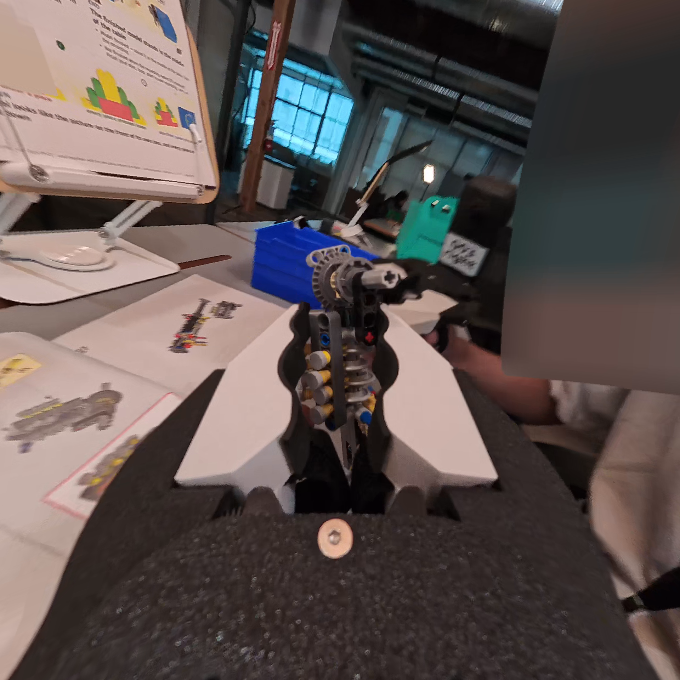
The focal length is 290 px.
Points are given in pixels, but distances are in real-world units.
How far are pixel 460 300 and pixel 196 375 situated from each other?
0.263m

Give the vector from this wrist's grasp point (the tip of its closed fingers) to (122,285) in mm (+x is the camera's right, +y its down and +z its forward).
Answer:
(-294, -59, 233)

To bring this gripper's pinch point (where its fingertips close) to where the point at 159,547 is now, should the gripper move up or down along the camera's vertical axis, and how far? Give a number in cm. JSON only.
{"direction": "down", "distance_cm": 5.2}

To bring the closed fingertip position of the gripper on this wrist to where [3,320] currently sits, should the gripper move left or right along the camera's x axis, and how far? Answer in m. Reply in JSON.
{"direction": "left", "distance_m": 0.317}

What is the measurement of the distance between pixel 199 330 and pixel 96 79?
271mm

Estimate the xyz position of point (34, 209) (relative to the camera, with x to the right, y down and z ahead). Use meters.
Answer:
(-1.811, -0.772, 1.693)

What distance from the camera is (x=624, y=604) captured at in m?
0.234

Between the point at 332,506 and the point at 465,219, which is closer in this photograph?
the point at 332,506

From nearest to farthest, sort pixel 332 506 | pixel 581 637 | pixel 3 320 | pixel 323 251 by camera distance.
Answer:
1. pixel 581 637
2. pixel 332 506
3. pixel 323 251
4. pixel 3 320

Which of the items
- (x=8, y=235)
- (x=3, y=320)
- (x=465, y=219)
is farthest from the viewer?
(x=8, y=235)

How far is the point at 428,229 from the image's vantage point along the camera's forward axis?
126.8 cm

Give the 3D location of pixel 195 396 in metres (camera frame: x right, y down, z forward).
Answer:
(-0.042, 0.017, 0.084)

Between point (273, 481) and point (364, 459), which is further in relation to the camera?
point (364, 459)

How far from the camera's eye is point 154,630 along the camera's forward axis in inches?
1.57

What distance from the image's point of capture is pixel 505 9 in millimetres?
2511

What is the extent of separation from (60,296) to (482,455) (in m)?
0.438

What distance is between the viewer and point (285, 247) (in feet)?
1.567

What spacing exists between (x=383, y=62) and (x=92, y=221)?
18.341 feet

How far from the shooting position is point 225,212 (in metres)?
3.768

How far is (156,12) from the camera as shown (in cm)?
34.5

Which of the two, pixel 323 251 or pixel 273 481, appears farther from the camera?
pixel 323 251

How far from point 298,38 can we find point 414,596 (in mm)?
6577

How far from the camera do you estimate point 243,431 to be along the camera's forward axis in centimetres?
7.3

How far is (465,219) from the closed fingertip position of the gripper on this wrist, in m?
0.169

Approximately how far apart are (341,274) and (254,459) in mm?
86

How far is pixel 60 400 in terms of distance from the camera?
0.208 m

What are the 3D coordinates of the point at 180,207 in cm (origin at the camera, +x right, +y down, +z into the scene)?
(-179.1, -149.3, 320.3)
